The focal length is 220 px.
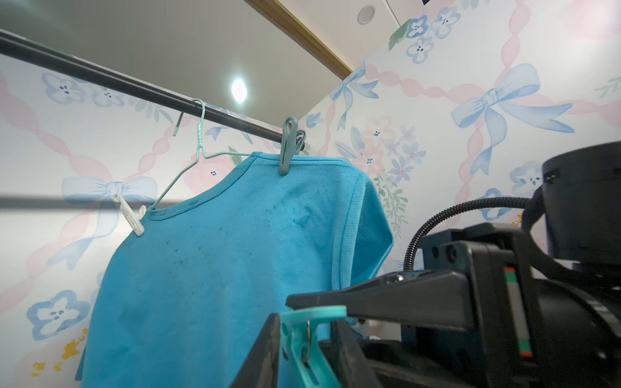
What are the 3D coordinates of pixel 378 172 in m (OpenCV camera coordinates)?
(0.212, -0.068, 0.635)

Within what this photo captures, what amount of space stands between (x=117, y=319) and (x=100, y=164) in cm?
31.6

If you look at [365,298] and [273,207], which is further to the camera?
[273,207]

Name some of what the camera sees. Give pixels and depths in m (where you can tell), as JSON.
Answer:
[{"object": "wire hanger", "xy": [198, 148]}, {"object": "teal clothespin", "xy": [296, 336], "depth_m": 0.091}]

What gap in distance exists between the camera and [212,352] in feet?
0.759

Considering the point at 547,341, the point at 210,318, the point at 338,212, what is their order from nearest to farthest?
the point at 547,341 < the point at 338,212 < the point at 210,318

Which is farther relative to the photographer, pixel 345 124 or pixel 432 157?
pixel 345 124

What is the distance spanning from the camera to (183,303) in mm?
256

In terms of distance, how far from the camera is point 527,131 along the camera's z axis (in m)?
0.427

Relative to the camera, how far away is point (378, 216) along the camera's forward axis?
0.735 feet

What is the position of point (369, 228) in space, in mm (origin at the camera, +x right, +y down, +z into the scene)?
(66, 30, 224)

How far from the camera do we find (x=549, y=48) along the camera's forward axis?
41.1 cm

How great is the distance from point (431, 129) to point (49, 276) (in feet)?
2.590

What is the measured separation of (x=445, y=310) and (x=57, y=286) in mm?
514

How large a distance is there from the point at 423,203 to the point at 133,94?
0.602 metres

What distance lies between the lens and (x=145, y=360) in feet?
0.838

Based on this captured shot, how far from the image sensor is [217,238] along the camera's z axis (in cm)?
25.7

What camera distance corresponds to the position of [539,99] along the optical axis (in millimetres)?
416
